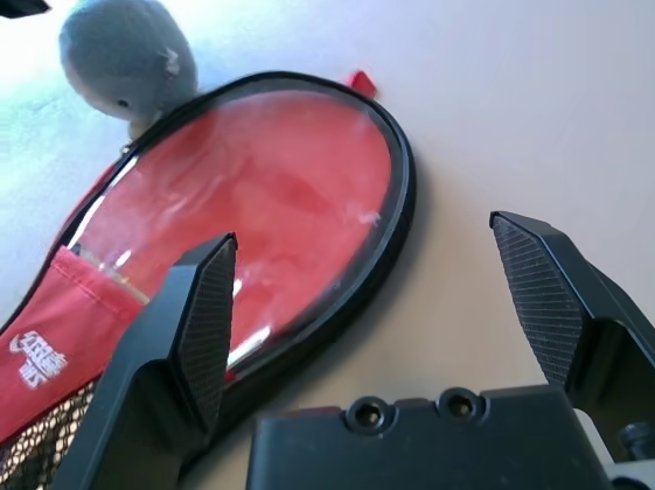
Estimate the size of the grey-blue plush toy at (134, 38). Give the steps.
True span: about 7.3 cm
Endpoints: (79, 94), (165, 8)
Apparent span = sqrt((165 - 79)^2 + (94 - 8)^2) = 122 px
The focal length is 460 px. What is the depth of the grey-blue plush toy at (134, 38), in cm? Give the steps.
Distance = focal length * true span / apparent span = 460 * 7.3 / 122 = 27.5 cm
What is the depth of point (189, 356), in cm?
9.2
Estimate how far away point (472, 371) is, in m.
0.173
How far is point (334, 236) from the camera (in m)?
0.210
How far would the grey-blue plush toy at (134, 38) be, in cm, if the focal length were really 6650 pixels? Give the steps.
Distance = focal length * true span / apparent span = 6650 * 7.3 / 122 = 397.9 cm
